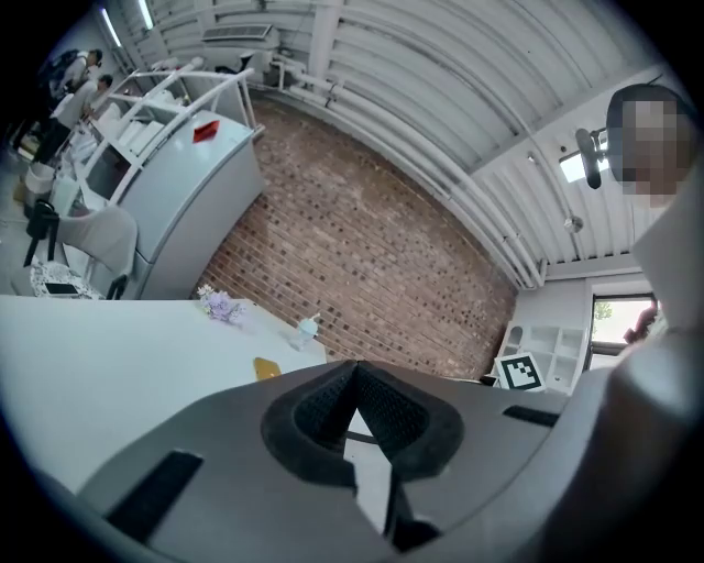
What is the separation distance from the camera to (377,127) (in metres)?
1.23

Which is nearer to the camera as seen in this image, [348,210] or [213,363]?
[213,363]

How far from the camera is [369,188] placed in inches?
57.33

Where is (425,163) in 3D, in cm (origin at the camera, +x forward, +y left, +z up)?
(134.9, -68.9, 111.6)

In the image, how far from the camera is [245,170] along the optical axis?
32.20 inches

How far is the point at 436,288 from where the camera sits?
5.149 feet

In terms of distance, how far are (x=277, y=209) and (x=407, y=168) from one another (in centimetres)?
137.5

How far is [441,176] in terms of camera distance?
1.39 meters

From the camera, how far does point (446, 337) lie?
1.57 metres

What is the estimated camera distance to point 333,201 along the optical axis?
4.460ft

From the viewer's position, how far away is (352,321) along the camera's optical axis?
1.33 meters

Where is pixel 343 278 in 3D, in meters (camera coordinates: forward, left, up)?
(1.338, 0.082, -0.003)

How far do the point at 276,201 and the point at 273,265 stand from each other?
0.54m

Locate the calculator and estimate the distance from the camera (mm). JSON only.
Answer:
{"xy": [265, 366], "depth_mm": 436}

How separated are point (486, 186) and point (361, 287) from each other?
187.0cm

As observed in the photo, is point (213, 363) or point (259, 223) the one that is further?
point (259, 223)

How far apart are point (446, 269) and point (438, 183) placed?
3.048ft
